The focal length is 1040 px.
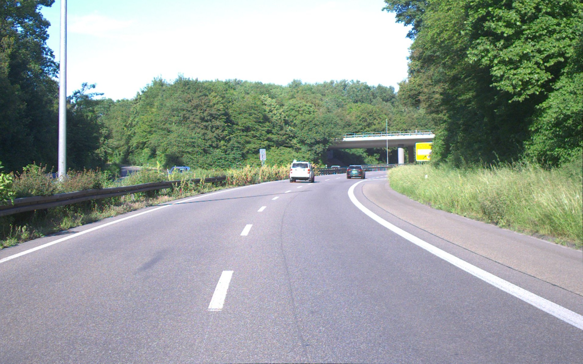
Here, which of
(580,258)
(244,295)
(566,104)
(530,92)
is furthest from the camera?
(530,92)

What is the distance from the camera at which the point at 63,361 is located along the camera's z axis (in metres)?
8.10

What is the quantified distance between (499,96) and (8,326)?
35.6 metres

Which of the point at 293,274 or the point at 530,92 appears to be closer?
the point at 293,274

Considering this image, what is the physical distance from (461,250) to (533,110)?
2609 centimetres

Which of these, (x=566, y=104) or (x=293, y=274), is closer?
(x=293, y=274)

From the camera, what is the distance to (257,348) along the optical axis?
28.7 ft

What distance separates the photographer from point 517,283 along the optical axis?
1406cm

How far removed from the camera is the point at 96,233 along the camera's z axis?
22.6 meters

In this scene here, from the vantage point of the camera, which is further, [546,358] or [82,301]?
[82,301]

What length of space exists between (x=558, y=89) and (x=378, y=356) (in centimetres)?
3398

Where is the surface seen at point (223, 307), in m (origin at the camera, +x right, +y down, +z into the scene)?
(-0.71, 1.39, 11.22)

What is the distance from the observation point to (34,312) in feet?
35.1

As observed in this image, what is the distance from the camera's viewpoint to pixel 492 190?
3010cm

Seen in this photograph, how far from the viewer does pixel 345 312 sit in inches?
432

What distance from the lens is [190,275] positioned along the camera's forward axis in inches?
569

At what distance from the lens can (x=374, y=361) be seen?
831 centimetres

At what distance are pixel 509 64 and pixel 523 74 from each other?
0.79 meters

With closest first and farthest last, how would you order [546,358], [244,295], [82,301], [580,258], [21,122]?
[546,358], [82,301], [244,295], [580,258], [21,122]

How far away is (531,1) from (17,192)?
71.2 feet

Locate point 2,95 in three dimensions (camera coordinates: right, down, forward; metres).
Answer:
(-19.23, -5.53, 69.72)

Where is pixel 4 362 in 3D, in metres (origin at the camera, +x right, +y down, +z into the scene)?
(-2.21, 1.42, 8.07)

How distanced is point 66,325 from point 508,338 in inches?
163
